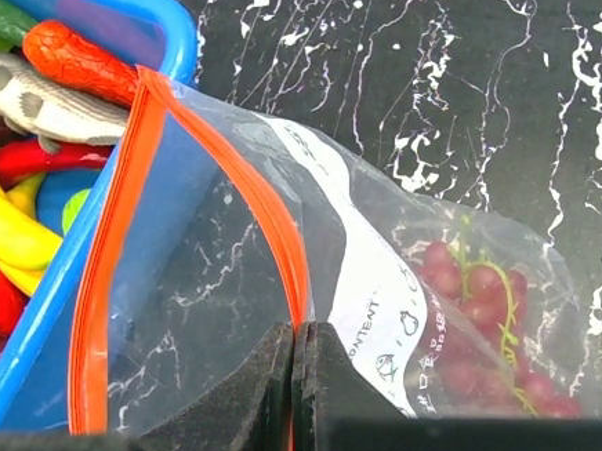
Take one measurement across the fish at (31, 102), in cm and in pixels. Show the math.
Actual size ~ 4.2 cm
Endpoints: (18, 130), (44, 77)
Apparent size = sqrt((44 - 18)**2 + (130 - 77)**2) = 59 px
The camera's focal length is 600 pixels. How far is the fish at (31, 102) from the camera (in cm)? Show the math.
Depth = focal length * actual size / apparent size = 600 * 4.2 / 59 = 42.7 cm
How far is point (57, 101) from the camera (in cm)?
40.8
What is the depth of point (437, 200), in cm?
39.1
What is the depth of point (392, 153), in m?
0.408
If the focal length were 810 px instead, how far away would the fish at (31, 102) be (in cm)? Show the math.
Depth = focal length * actual size / apparent size = 810 * 4.2 / 59 = 57.7 cm
